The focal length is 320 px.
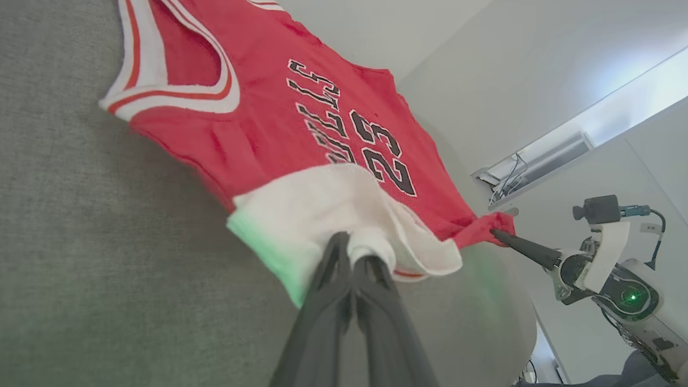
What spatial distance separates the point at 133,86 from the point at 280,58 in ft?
0.483

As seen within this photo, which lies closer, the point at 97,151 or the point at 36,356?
the point at 36,356

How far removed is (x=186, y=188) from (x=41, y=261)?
2.64 inches

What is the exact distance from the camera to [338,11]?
58.3 centimetres

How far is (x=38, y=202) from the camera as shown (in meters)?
0.127

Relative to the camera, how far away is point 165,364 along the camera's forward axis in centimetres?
13.3

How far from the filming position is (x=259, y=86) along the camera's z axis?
24.8cm

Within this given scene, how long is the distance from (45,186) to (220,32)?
173mm

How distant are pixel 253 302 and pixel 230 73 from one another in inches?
6.27

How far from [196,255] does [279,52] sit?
0.709 ft

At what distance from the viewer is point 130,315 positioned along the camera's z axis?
0.131 meters

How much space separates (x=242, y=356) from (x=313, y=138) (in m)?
0.164

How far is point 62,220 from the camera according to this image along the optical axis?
12.9 cm

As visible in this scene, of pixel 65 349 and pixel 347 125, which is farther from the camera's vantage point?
pixel 347 125

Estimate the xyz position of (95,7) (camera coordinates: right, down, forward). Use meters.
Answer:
(-0.156, -0.117, 0.194)

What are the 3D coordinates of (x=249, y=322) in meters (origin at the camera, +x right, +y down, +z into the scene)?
(-0.049, 0.067, 0.164)

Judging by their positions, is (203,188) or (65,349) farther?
(203,188)

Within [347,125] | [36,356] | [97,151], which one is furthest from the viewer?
[347,125]

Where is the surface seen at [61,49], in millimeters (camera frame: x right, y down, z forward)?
(-150, -77, 164)

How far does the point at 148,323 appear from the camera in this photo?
13.4cm

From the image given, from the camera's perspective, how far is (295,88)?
283 millimetres

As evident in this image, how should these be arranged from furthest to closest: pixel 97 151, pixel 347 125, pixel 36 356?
pixel 347 125
pixel 97 151
pixel 36 356

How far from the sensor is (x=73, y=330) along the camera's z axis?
0.117m
